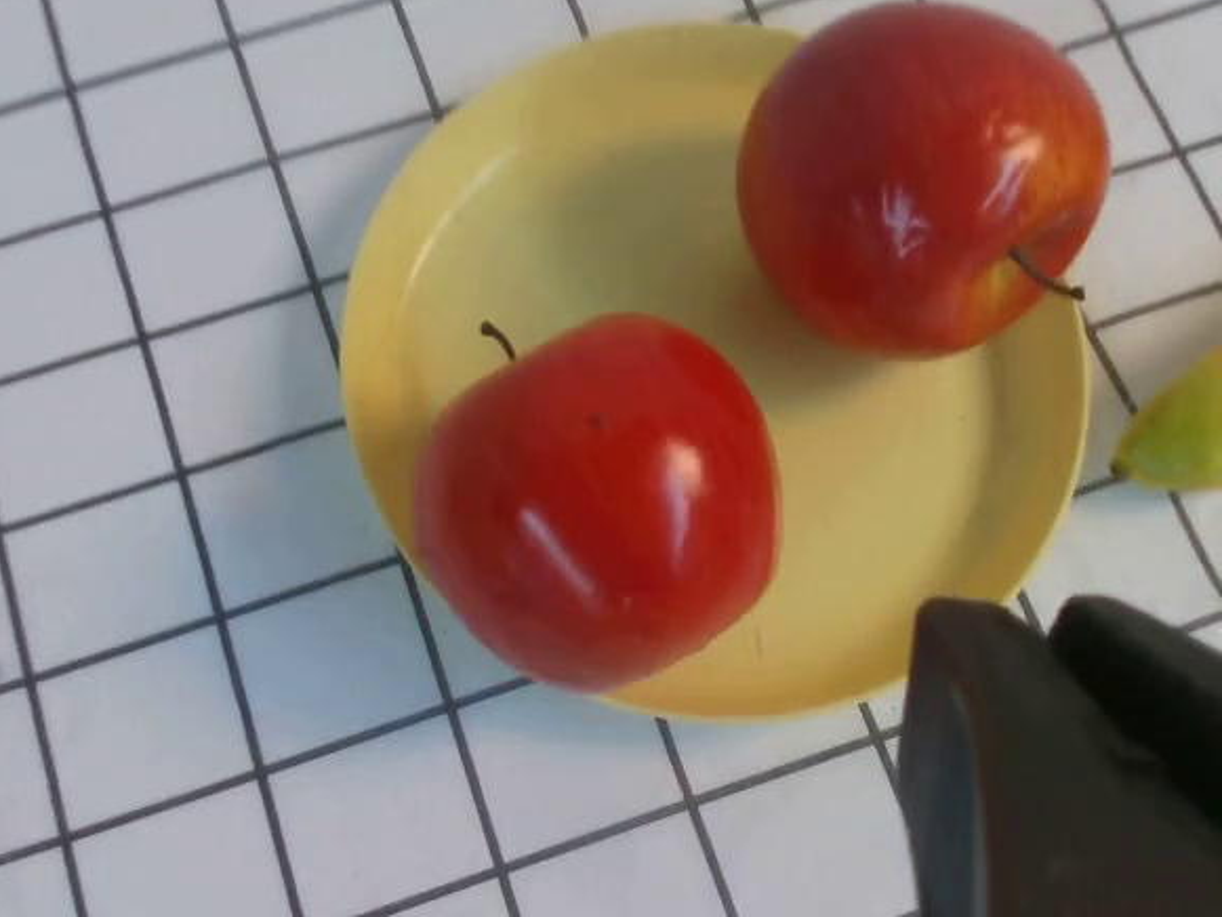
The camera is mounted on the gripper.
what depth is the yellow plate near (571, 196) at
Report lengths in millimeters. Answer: That's 342 millimeters.
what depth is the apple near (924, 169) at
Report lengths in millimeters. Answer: That's 263 millimeters.
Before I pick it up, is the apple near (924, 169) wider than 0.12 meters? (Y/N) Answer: N
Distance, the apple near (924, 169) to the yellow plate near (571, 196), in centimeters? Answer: Approximately 10.6 centimeters.
